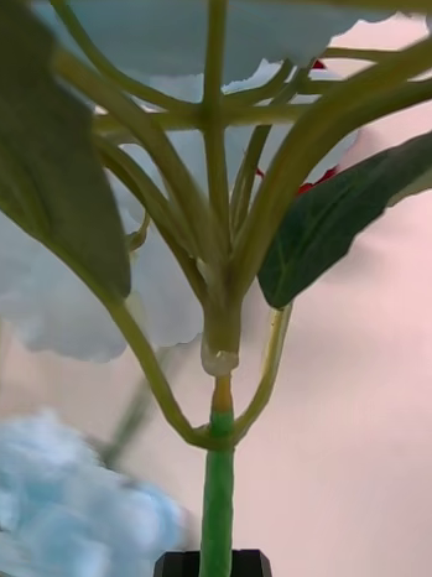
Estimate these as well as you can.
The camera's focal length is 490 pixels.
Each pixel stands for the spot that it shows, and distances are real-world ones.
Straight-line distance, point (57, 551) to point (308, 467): 11.8 cm.
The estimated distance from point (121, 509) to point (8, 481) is 5.3 cm.
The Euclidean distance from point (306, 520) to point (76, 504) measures 10.6 cm.
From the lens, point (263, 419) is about 24.2 cm away.
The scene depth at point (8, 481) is 20.6 cm.
